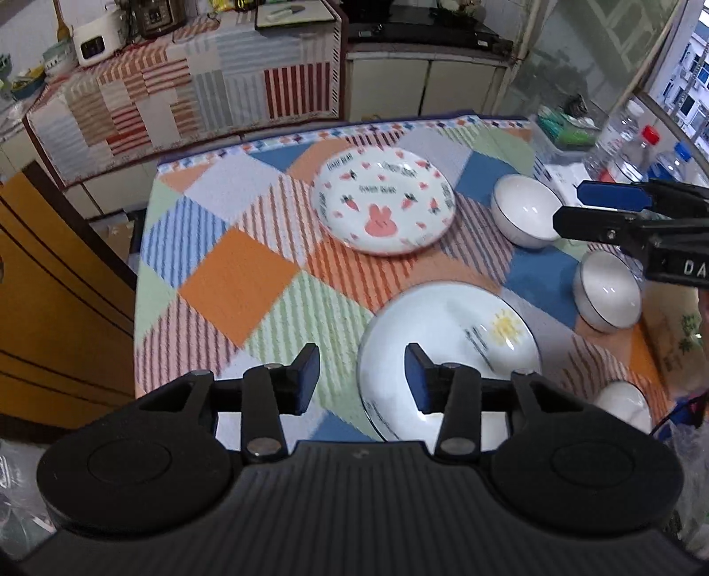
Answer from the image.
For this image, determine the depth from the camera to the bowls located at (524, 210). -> The depth of the bowls located at (524, 210) is 17.5 in.
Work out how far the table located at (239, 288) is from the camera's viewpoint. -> The table located at (239, 288) sits 15.5 in from the camera.
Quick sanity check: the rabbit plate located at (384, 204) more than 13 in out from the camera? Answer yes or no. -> yes
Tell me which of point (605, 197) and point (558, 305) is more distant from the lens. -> Between point (558, 305) and point (605, 197), the one that lies farther from the camera is point (558, 305).
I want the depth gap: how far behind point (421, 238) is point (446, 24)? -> From the camera, point (446, 24) is more distant than point (421, 238) by 25.9 in.
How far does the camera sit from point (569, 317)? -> Along the camera's viewing axis, point (569, 317) is 15.3 in out.
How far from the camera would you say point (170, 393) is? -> The depth of point (170, 393) is 3.2 in.
